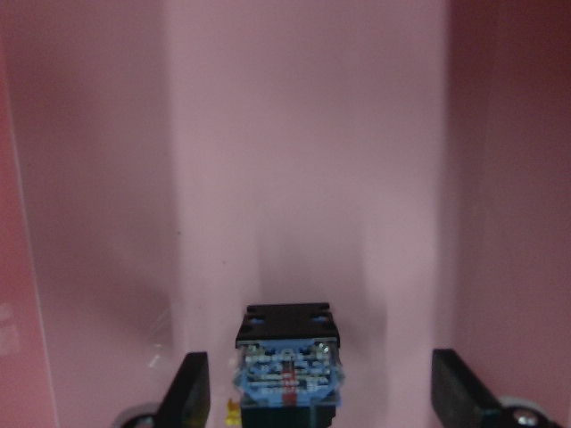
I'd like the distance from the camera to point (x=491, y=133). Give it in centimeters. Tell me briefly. That's 14.9 cm.
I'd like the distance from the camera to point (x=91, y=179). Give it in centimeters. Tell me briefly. That's 15.3 cm.
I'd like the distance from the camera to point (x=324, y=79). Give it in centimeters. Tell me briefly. That's 14.6 cm.
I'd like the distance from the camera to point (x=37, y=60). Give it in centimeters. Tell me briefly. That's 14.5 cm.
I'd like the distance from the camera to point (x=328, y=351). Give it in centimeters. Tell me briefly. That's 13.6 cm.
